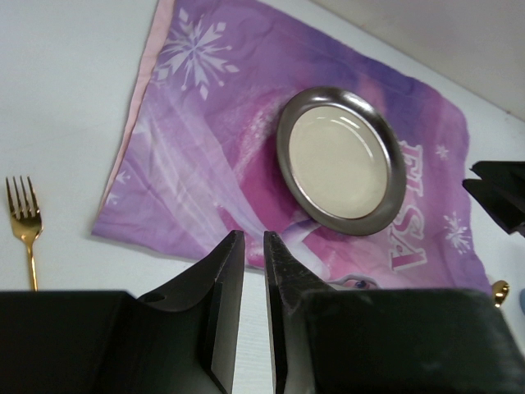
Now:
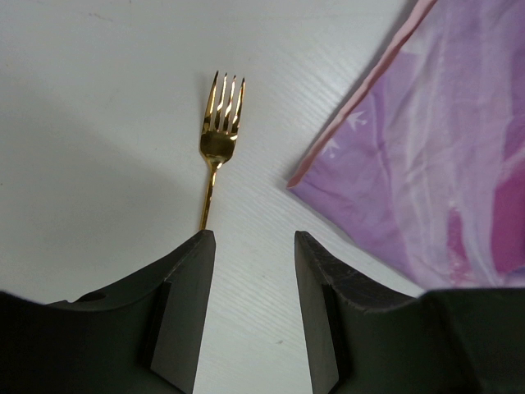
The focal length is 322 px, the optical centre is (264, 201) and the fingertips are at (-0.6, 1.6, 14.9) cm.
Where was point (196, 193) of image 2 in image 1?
[20, 266]
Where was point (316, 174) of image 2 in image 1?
[105, 216]
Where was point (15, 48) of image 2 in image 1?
out of view
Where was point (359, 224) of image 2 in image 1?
[153, 237]
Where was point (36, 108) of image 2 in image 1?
out of view
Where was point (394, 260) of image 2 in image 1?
[193, 252]
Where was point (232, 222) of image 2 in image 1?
[59, 276]
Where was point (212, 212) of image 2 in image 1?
[38, 275]
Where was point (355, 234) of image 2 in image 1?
[154, 245]
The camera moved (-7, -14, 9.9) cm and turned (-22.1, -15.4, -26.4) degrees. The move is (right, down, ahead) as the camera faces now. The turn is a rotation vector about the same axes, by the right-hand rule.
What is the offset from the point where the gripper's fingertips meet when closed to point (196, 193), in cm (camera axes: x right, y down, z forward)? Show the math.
In image 1: (20, 266)
Lens distortion: small
With the camera's turn undone = (20, 266) rotated by (22.1, 15.4, 26.4) degrees = (149, 57)
Shift in y = 57 − 193 = -136 px
Pixels from centre = 57 − 201 = -144 px
Depth = (focal length × move down − pixels from centre × move ahead) / shift = (322 × (-14) − (-144) × 9.9) / (-136) = (-4508 − (-1425.6)) / (-136) = -3082.4 / (-136) = 22.7 cm
Right of the camera = (x − centre x) × depth / focal length = (196 − 264) × 22.7 / 322 = -4.8 cm
Down from the camera = (y − centre y) × depth / focal length = (193 − 201) × 22.7 / 322 = -0.6 cm
Offset = (right, down, depth) − fingertips = (-4.8, -0.6, 22.7) − (-0.6, 1.6, 14.9) = (-4.2, -2.2, 7.8) cm
Is that point where the fingertips would close? no
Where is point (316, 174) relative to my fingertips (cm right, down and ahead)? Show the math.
In image 1: (105, 216)
Lens distortion: small
With the camera's turn undone = (105, 216) rotated by (22.1, 15.4, 26.4) degrees = (229, 40)
Shift in y = 40 − 174 = -134 px
Pixels from centre = 40 − 201 = -161 px
Depth = (focal length × move down − pixels from centre × move ahead) / shift = (322 × (-14) − (-161) × 9.9) / (-134) = (-4508 − (-1593.9)) / (-134) = -2914.1 / (-134) = 21.7 cm
Right of the camera = (x − centre x) × depth / focal length = (316 − 264) × 21.7 / 322 = 3.5 cm
Down from the camera = (y − centre y) × depth / focal length = (174 − 201) × 21.7 / 322 = -1.8 cm
Offset = (right, down, depth) − fingertips = (3.5, -1.8, 21.7) − (-0.6, 1.6, 14.9) = (4.1, -3.4, 6.8) cm
Is that point where the fingertips would close? no
